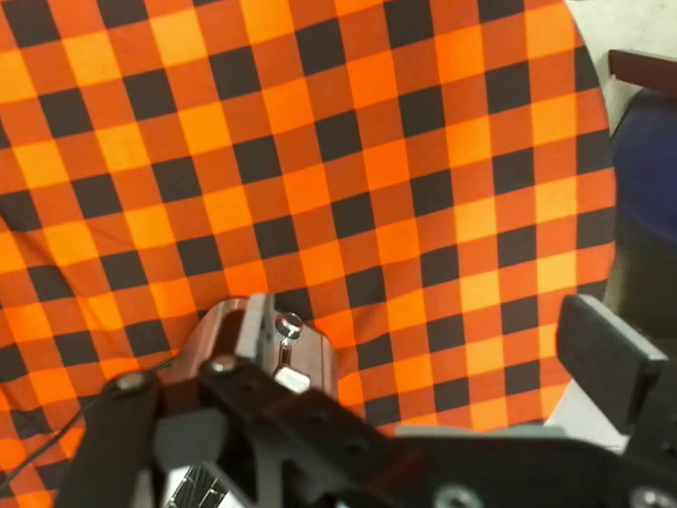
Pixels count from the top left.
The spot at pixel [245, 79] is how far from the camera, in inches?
19 in or so.
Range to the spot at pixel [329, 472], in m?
0.08 m, roughly.
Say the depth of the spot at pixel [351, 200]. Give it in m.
It's 0.53 m away.
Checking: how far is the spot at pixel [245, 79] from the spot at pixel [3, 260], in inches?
Just about 12 in.
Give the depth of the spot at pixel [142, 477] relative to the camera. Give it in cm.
The camera is 8 cm from the spot at pixel [142, 477].
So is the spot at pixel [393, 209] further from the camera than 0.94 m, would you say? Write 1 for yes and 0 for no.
0
